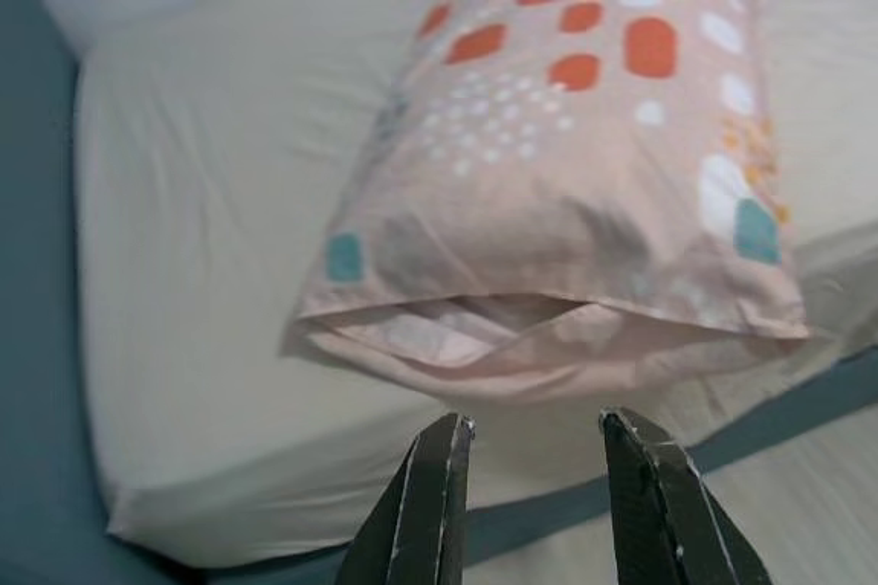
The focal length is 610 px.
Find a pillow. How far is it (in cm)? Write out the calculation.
Position in the image: (558, 222)
Edges: (345, 199), (777, 199)
Size in the image = 777 - 345 = 432 px
Actual size: about 37.2 cm
Distance from the camera = focal length * actual size / size in the image = 610 * 37.2 / 432 = 52.5 cm
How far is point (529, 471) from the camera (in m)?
0.658
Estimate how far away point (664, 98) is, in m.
0.508
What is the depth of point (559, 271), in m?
0.501
